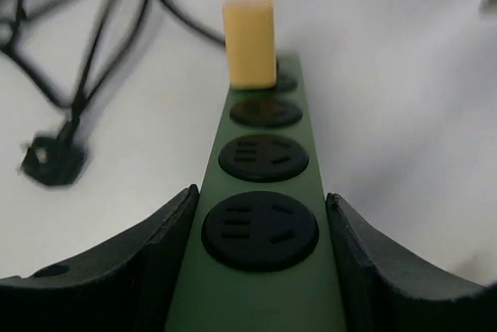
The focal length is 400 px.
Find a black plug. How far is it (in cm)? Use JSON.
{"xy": [54, 160], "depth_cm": 30.8}
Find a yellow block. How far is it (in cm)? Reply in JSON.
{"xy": [247, 17], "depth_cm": 21.4}
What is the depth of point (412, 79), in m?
0.352
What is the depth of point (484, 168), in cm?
34.0
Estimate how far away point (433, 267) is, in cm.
8.1
